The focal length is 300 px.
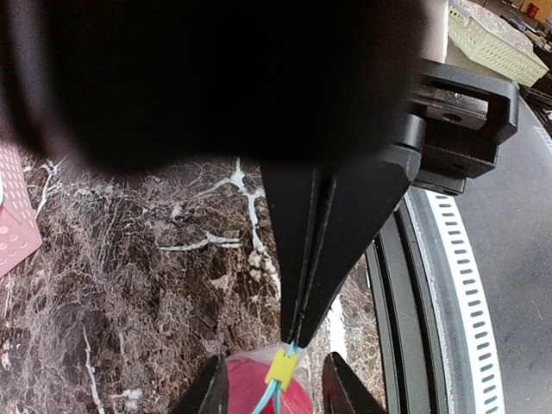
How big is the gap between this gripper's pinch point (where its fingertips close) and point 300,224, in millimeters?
50

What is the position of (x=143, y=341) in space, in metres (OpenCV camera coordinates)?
(-0.097, 0.103, 0.199)

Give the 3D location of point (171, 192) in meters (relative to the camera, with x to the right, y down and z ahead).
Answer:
(-0.093, -0.015, 0.271)

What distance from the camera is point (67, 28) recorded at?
2.7 cm

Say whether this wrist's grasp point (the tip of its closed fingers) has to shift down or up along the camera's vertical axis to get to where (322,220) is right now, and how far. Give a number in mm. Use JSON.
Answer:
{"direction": "up", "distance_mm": 50}

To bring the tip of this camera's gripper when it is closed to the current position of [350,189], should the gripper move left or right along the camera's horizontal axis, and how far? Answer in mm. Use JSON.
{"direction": "right", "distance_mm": 19}

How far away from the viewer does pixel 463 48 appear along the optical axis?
474 millimetres

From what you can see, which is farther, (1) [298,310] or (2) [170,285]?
(2) [170,285]

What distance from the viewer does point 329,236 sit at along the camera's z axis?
84 mm

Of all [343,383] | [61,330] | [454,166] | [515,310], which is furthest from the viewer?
[515,310]

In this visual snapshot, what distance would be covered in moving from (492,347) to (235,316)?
244 millimetres

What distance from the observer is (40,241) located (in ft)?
0.741

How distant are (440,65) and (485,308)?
0.267m

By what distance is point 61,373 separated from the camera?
0.174m

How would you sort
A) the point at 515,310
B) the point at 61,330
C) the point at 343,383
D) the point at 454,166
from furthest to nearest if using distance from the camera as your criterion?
1. the point at 515,310
2. the point at 61,330
3. the point at 454,166
4. the point at 343,383

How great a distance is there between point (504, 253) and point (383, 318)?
17.8 cm

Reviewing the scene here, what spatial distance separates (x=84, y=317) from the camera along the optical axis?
20.2 cm

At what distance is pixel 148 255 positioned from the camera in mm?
237

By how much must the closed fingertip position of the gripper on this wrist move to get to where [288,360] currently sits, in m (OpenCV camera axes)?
(0.005, 0.002, 0.007)

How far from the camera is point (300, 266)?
0.298ft

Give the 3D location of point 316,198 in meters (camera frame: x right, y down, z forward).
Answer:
(0.014, -0.003, 0.085)

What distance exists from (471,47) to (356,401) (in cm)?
67.8

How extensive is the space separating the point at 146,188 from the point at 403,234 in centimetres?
25.4

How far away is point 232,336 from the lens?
0.683ft

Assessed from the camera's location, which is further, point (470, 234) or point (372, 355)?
point (470, 234)

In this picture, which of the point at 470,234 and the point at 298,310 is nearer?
the point at 298,310

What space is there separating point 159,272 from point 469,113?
23.4cm
